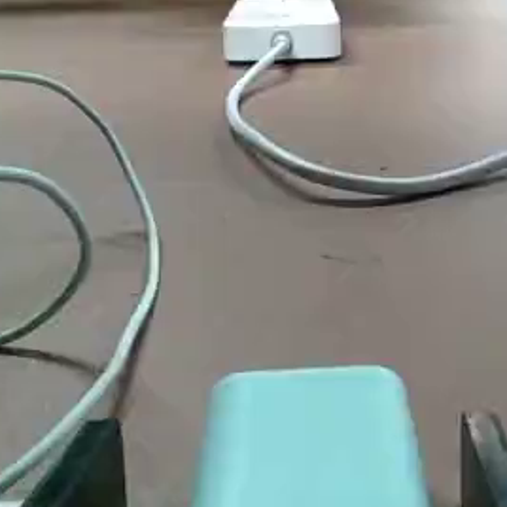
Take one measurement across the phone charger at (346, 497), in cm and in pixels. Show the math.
Actual size ≈ 3.9 cm
Edges: (193, 497), (430, 497)
Size in pixels = 430 − 193 = 237 px
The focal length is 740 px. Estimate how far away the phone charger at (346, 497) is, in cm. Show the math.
Depth = focal length × actual size / size in pixels = 740 × 3.9 / 237 = 12.2 cm
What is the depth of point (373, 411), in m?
0.138
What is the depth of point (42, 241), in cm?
26.9
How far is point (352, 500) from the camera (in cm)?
11.8
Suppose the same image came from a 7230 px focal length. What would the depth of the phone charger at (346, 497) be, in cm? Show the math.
Depth = focal length × actual size / size in pixels = 7230 × 3.9 / 237 = 119.0 cm
